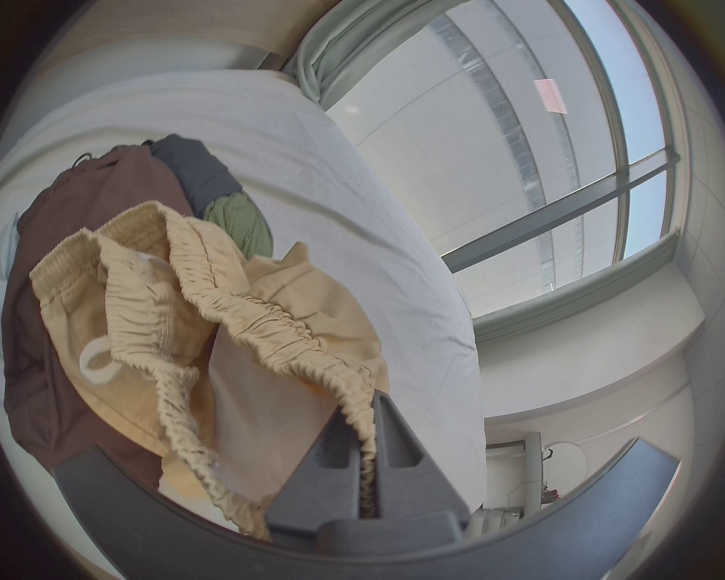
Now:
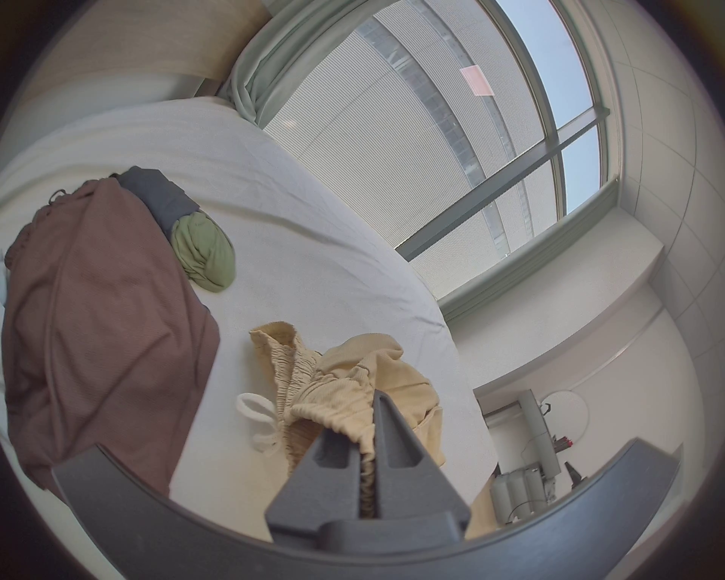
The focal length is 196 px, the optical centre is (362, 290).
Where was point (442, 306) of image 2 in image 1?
[476, 326]
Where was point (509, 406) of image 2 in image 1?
[514, 444]
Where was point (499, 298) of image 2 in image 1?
[535, 331]
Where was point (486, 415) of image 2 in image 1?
[489, 445]
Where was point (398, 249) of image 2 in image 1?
[444, 258]
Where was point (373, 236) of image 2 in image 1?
[421, 241]
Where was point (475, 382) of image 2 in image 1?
[489, 412]
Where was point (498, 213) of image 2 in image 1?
[551, 238]
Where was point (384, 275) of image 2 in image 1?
[426, 286]
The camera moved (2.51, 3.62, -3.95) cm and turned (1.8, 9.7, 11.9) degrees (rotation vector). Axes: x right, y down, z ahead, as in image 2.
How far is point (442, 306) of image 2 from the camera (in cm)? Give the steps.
Match in image 1: (476, 326)
Lens distortion: too large to triangulate
Depth ~ 185.3 cm
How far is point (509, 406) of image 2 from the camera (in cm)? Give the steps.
Match in image 1: (514, 444)
Lens distortion: too large to triangulate
Depth ~ 167.3 cm
